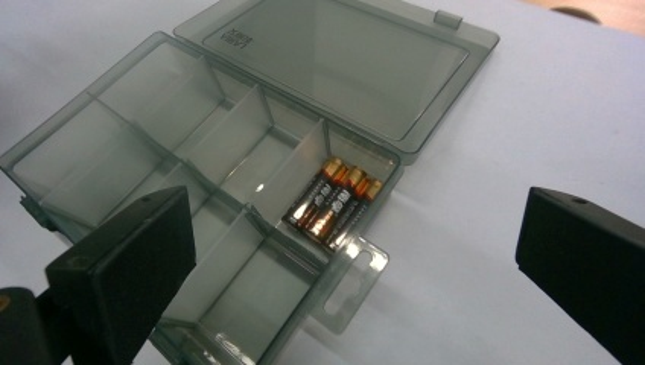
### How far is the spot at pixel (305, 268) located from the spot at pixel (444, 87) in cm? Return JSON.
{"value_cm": 15.5}

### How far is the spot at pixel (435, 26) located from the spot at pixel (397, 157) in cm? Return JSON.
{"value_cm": 14.6}

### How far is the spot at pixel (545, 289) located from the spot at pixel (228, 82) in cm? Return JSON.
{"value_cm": 21.8}

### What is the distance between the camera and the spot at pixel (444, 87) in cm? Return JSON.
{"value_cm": 23.0}

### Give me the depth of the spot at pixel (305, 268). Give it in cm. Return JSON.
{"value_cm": 18.6}

